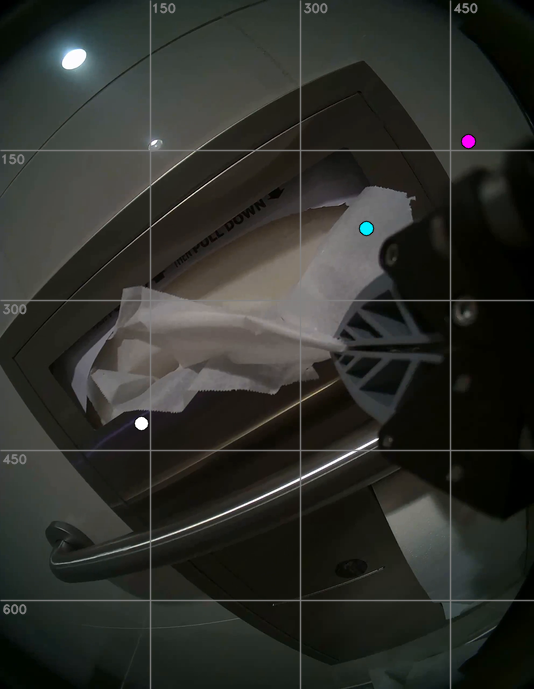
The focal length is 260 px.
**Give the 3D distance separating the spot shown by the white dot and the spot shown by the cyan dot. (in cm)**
24.0

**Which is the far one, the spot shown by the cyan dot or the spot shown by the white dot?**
spot shown by the white dot

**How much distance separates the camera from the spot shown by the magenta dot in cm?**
16.4

